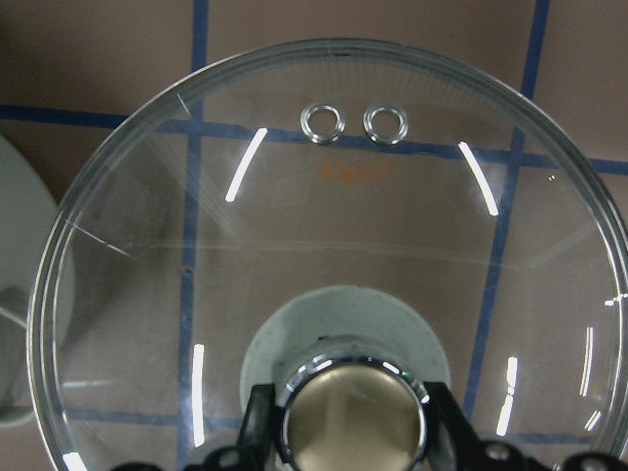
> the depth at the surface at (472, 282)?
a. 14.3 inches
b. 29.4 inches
a
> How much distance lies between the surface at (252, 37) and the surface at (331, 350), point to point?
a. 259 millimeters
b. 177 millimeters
a
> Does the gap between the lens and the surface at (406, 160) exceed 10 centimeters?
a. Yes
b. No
a
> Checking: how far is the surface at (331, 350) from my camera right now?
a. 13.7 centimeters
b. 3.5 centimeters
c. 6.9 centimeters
a
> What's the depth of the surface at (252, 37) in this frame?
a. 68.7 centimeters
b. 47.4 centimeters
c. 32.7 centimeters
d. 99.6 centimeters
c
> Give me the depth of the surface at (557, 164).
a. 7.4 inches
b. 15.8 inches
a
